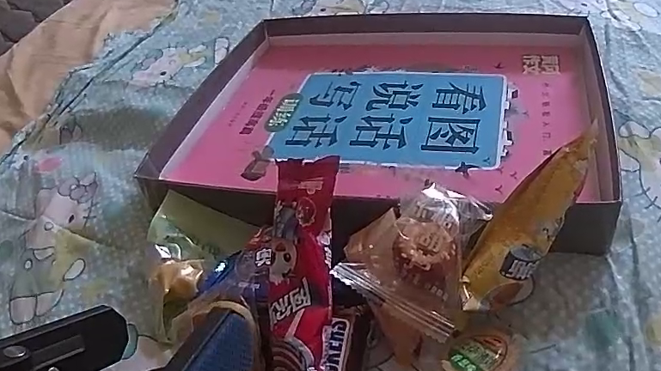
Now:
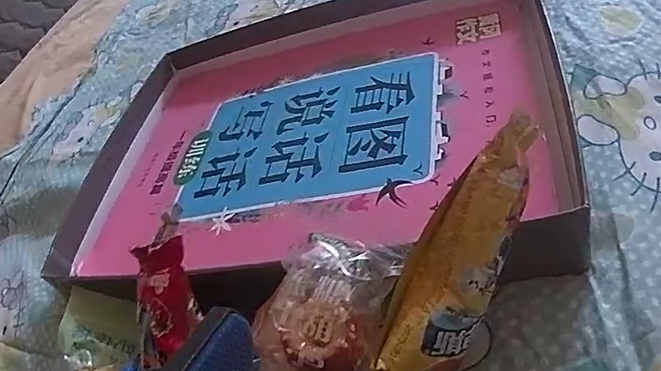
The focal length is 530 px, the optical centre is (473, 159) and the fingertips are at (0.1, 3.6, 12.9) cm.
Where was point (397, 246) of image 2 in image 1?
[485, 202]
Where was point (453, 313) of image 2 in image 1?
[527, 248]
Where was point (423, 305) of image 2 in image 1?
[503, 242]
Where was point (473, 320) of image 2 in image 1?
[538, 256]
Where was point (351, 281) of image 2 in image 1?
[458, 214]
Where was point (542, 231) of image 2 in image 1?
[588, 213]
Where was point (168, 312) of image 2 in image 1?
[314, 209]
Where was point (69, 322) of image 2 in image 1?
[161, 218]
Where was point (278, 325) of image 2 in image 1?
[402, 234]
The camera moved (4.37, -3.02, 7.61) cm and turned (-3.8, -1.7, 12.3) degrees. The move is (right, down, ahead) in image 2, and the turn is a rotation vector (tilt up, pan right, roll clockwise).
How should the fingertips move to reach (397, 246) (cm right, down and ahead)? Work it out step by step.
In image 1: (485, 202)
Lens distortion: small
With the camera's turn undone = (485, 202) rotated by (3.8, 1.7, -12.3) degrees = (506, 162)
Disparity in x = 506 - 397 = 109 px
Pixels from centre = 506 - 473 = 33 px
Depth = (focal length * move right - pixels from centre * move ahead) / disparity = (530 * 4.37 - 33 * 7.61) / 109 = (2316.1 - 251.13) / 109 = 2064.97 / 109 = 18.9 cm
Right of the camera = (x - centre x) * depth / focal length = (397 - 473) * 18.9 / 530 = -2.7 cm
Down from the camera = (y - centre y) * depth / focal length = (246 - 159) * 18.9 / 530 = 3.1 cm
From the fingertips = (right, down, depth) - fingertips = (-2.7, 3.1, 18.9) - (0.1, 3.6, 12.9) = (-2.8, -0.5, 6.0) cm
Between the fingers? no
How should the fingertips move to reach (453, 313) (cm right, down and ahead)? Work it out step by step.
In image 1: (527, 248)
Lens distortion: small
With the camera's turn undone = (527, 248) rotated by (3.8, 1.7, -12.3) degrees = (556, 198)
Disparity in y = 198 - 313 = -115 px
Pixels from centre = 198 - 159 = 39 px
Depth = (focal length * move down - pixels from centre * move ahead) / disparity = (530 * (-3.02) - 39 * 7.61) / (-115) = (-1600.6 - 296.79) / (-115) = -1897.39 / (-115) = 16.5 cm
Right of the camera = (x - centre x) * depth / focal length = (453 - 473) * 16.5 / 530 = -0.6 cm
Down from the camera = (y - centre y) * depth / focal length = (313 - 159) * 16.5 / 530 = 4.8 cm
From the fingertips = (right, down, depth) - fingertips = (-0.6, 4.8, 16.5) - (0.1, 3.6, 12.9) = (-0.7, 1.2, 3.6) cm
Between the fingers? no
